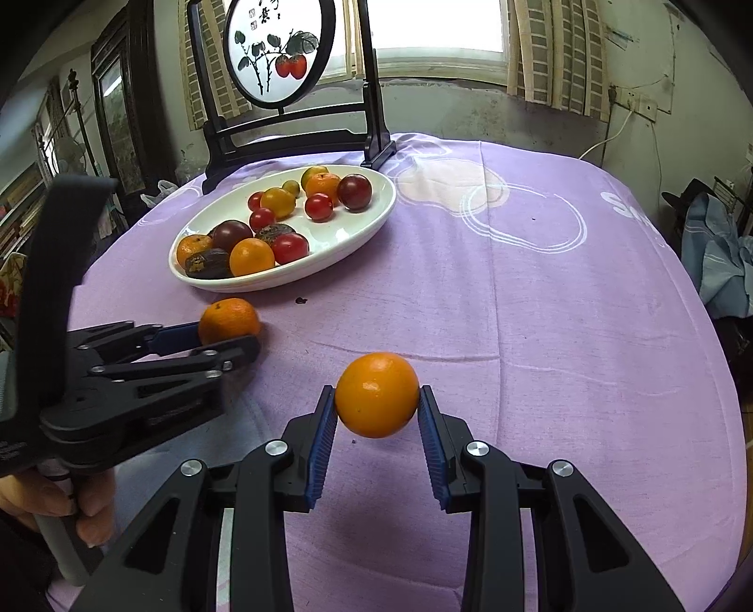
Hey, can you tell me if the orange at x=378, y=394 is wider than 5.6 cm? Reply YES or NO.
NO

Can you tell whether the black stand at x=301, y=137 is farther from the camera or closer to it than the orange at x=378, y=394?
farther

On the screen, which way vertically is the orange at x=378, y=394 from the black stand at x=301, y=137? Up or down?
down

